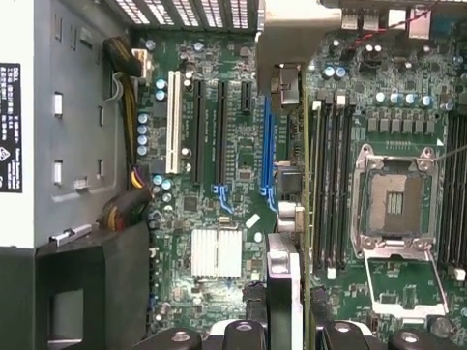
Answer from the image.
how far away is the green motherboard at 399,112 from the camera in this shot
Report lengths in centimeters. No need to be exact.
34 centimeters.
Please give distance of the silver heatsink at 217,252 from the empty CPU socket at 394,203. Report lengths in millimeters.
165 millimeters.
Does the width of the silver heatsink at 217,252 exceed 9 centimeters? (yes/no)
No.
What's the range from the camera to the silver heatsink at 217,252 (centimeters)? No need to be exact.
34 centimeters.
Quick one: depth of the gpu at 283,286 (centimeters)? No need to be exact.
13 centimeters.
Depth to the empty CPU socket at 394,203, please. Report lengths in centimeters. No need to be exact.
34 centimeters.
